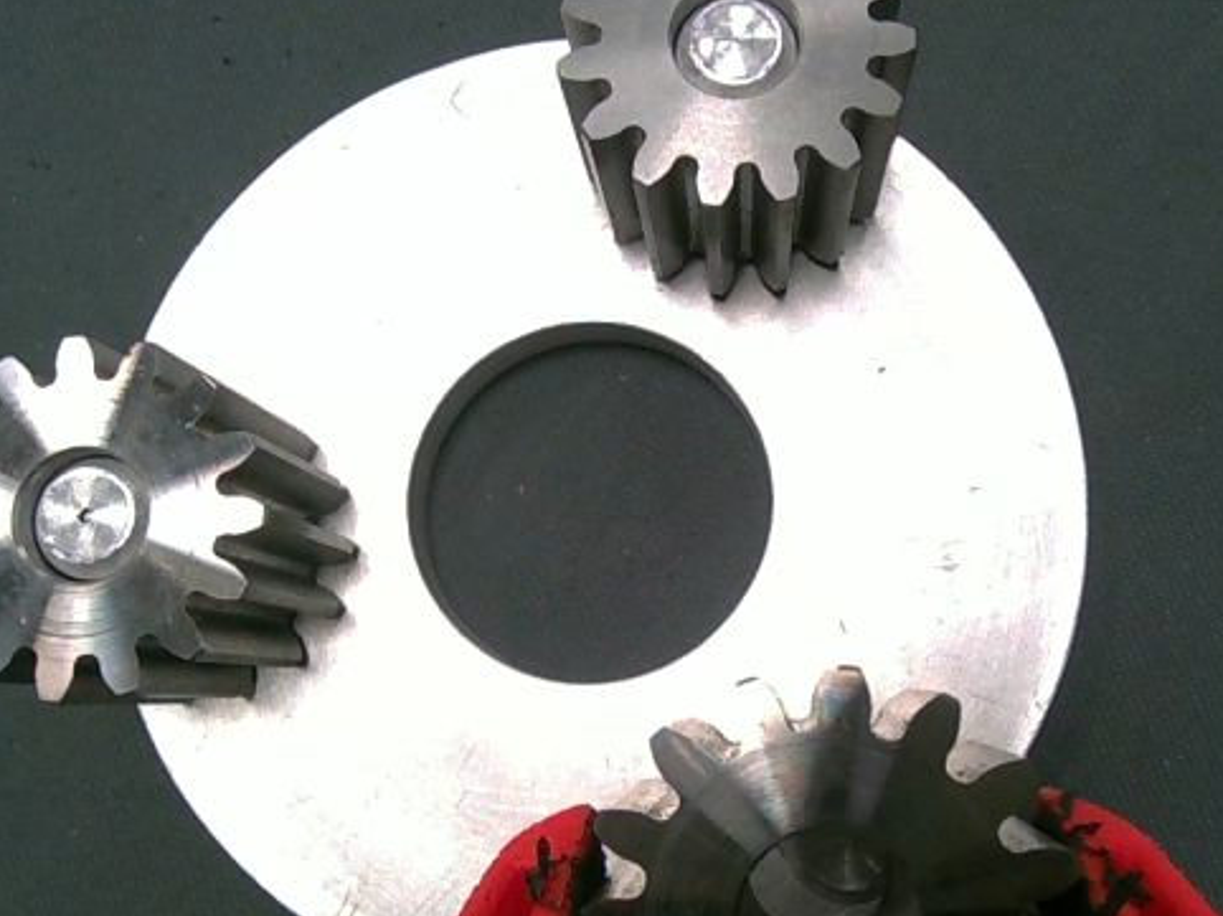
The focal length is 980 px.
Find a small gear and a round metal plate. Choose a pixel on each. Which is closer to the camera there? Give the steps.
Small gear: at (128, 539), depth ≈ 11.5 cm
Round metal plate: at (427, 234), depth ≈ 14.4 cm
Compare the depths: 11.5 < 14.4
Closer: small gear
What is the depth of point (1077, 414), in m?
0.150
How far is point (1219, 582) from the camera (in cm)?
14.7
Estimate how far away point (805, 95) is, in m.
0.119
